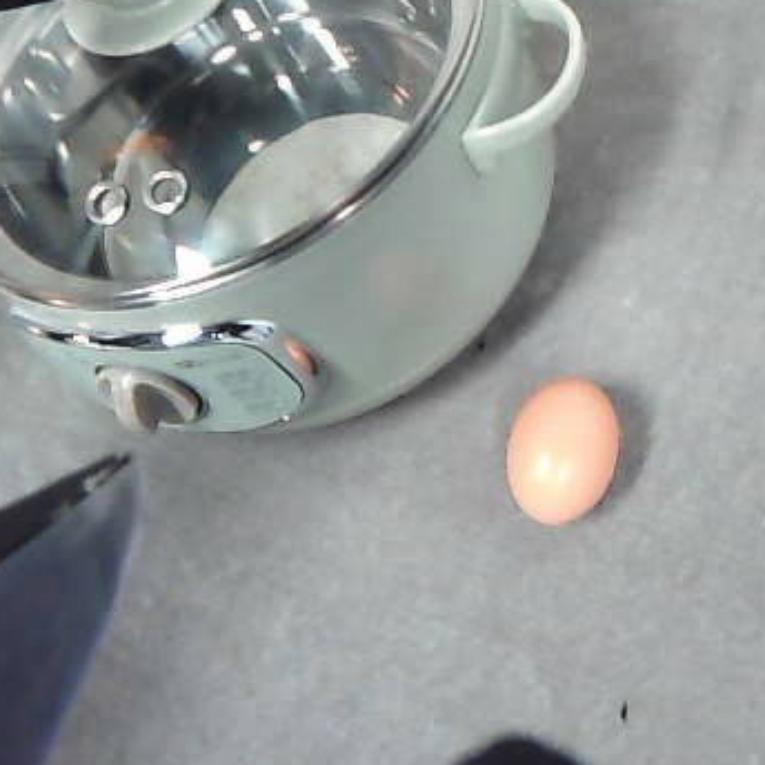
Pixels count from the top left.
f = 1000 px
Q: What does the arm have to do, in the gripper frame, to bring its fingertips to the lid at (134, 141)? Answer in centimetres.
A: In gripper coordinates, the offset from the fingertips to the lid at (134, 141) is 17.0 cm left, 3.2 cm down and 34.4 cm forward.
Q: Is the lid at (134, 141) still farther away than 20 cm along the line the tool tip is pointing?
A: yes
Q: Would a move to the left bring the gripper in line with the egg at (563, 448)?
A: no
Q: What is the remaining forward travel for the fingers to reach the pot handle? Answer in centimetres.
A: Roughly 23.7 cm ahead of the tips.
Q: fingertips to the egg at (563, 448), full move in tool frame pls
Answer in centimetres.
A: It's 2.3 cm right, 12.2 cm down and 21.6 cm forward in the gripper's frame.
